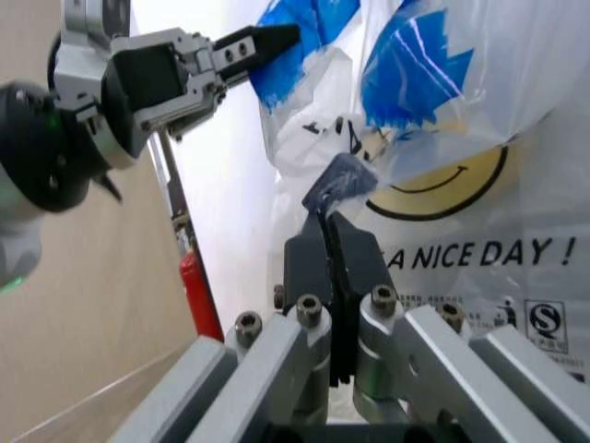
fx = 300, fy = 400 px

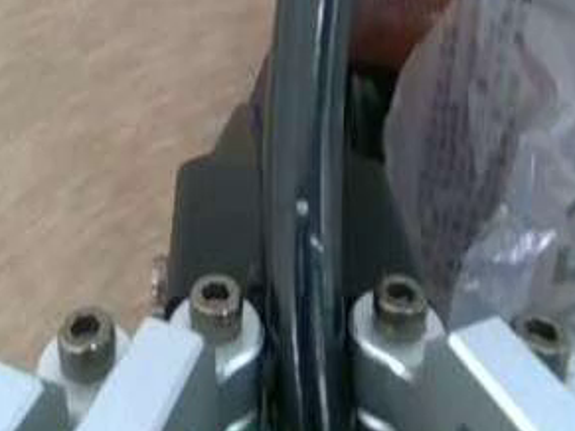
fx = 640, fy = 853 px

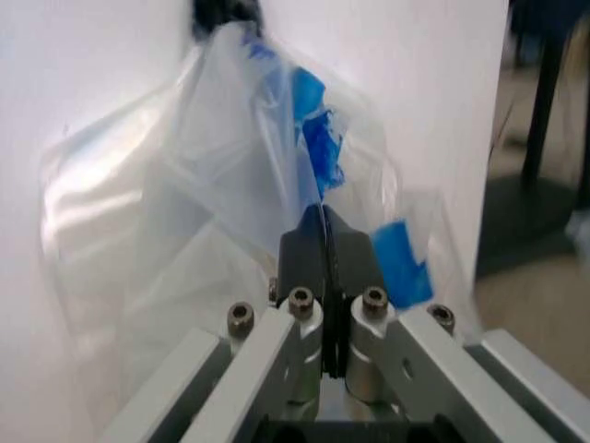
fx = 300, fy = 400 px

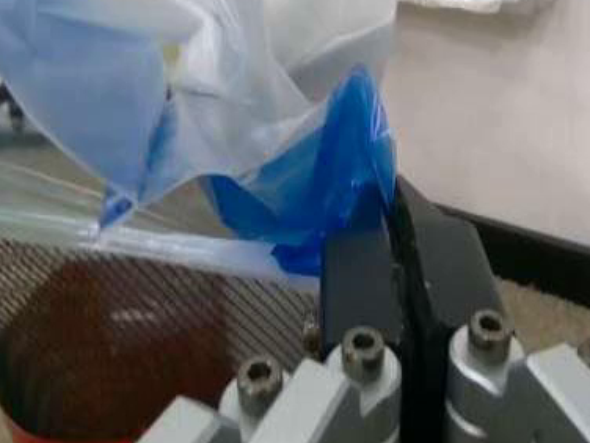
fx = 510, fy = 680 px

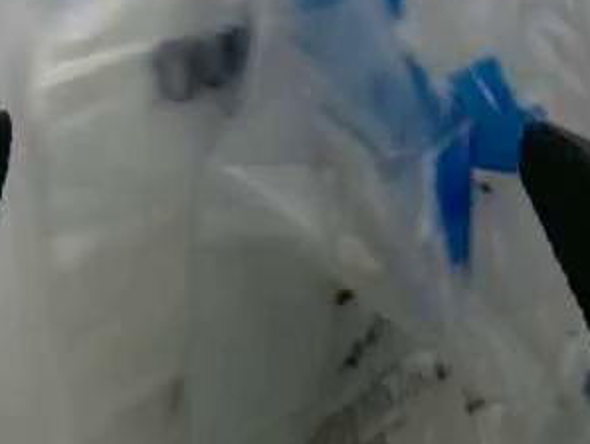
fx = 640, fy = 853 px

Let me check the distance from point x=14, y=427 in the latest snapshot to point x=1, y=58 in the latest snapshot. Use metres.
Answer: 0.16
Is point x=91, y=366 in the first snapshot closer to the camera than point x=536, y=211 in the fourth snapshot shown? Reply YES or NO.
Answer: NO
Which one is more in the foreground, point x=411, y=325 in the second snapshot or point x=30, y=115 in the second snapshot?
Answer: point x=411, y=325 in the second snapshot
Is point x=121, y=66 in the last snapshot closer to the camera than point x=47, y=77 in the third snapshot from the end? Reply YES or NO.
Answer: NO
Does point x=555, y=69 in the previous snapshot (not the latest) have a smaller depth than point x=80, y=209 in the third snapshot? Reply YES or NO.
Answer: NO
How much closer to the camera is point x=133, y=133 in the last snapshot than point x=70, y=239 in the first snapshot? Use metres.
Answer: 1.41
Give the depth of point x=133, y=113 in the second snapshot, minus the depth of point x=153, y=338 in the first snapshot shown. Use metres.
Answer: -1.63
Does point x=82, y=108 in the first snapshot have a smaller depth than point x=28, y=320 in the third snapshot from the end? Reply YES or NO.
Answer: YES
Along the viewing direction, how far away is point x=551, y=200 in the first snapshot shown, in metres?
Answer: 0.24
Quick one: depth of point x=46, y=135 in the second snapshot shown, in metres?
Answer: 0.32
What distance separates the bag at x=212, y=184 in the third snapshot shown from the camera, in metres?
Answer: 0.23
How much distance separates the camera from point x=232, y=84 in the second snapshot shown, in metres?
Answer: 0.34
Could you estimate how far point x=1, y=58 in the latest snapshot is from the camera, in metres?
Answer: 0.32
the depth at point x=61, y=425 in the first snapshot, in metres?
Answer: 1.75
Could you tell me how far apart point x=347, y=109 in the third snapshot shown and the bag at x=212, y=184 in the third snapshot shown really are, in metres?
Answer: 0.17
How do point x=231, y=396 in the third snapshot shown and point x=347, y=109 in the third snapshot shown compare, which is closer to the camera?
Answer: point x=231, y=396 in the third snapshot shown
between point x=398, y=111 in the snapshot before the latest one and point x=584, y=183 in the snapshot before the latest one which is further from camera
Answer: point x=398, y=111 in the snapshot before the latest one
